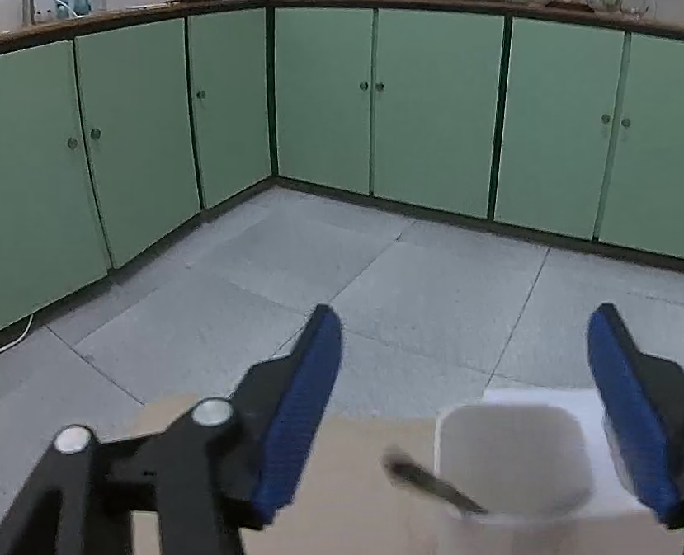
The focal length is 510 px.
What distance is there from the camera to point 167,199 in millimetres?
1635

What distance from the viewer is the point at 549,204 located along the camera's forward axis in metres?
1.544

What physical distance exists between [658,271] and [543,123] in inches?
24.80

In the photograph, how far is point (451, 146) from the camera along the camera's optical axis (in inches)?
64.50

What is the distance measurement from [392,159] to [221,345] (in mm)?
936

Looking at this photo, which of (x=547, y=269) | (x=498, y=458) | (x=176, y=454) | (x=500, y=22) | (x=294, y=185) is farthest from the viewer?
(x=294, y=185)

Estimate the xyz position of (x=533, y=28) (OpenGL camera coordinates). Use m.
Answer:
(0.548, 0.737, -1.292)

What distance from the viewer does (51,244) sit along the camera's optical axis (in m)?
1.274

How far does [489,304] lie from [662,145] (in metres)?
0.711

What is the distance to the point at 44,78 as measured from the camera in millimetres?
1094

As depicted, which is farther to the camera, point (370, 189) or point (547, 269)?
point (370, 189)

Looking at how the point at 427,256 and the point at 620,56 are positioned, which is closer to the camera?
the point at 620,56

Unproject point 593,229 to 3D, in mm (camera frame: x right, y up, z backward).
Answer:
(814, 142, -1502)

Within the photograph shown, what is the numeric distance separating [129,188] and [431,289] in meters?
0.969

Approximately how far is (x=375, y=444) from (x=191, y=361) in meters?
0.937

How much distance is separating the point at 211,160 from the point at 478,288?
103.7 centimetres

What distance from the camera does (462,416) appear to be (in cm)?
24.3

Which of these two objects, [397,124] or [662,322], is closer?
[662,322]

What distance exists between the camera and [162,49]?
1.417 meters

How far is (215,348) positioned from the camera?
1260 millimetres

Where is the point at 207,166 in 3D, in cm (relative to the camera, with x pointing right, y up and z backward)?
(-49.8, 37.7, -176.7)

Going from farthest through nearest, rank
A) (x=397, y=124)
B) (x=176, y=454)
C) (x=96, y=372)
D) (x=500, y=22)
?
1. (x=397, y=124)
2. (x=500, y=22)
3. (x=96, y=372)
4. (x=176, y=454)

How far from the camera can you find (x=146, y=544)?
0.982 feet
